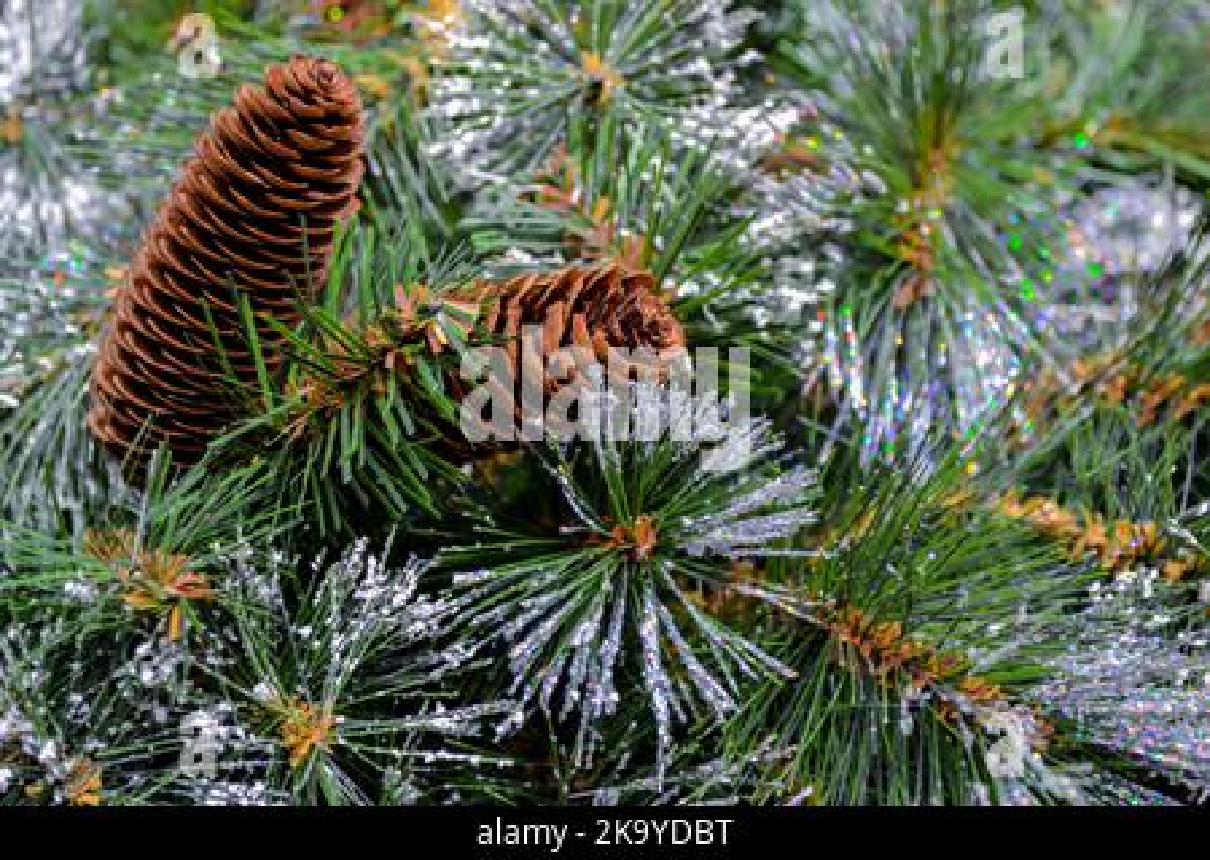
### what depth is the small brown pine cone seen at (229, 256) at
In inches, please. Return JSON.
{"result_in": 18.0}

### How far away from the viewer does pixel (453, 315) sit, in inches? Return JSON.
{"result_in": 17.5}

### Estimate the camera's range to pixel (22, 315). In inches, please. Return JSON.
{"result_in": 20.7}

### How long would a straight line from the small brown pine cone seen at (229, 256) to pixel (453, 315) be, in inches? Return JSON.
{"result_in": 2.0}

### Length of the straight line joining pixel (611, 460) and pixel (869, 557), in inches? Return JSON.
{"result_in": 2.3}

